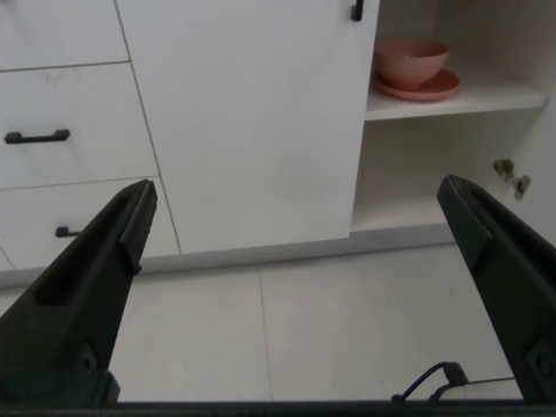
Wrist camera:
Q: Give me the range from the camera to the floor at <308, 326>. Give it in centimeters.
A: Around 84.9 cm.
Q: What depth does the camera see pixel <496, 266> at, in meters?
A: That's 0.100 m.
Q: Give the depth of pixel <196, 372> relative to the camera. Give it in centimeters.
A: That's 77.0 cm.
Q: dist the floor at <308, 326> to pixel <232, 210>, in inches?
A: Around 12.2 in, point to point.
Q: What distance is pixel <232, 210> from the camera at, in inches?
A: Roughly 32.0 in from the viewpoint.
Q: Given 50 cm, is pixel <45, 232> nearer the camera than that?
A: no
